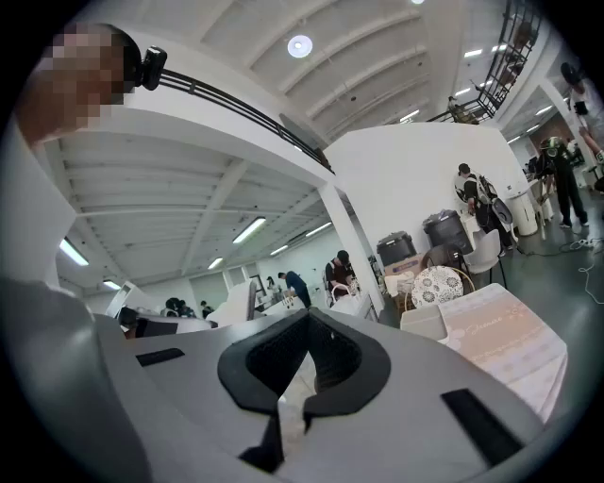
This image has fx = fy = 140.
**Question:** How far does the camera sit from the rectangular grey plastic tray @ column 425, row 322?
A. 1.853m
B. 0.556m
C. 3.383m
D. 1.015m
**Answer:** B. 0.556m

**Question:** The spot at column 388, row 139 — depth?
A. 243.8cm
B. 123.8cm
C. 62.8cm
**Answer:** A. 243.8cm

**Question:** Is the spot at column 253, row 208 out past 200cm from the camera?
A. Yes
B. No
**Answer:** A. Yes

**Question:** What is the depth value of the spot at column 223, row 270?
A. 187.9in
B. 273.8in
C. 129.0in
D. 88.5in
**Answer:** A. 187.9in

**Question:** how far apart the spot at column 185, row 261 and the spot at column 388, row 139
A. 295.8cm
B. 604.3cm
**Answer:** B. 604.3cm

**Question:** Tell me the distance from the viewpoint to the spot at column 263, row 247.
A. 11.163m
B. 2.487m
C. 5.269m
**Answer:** C. 5.269m

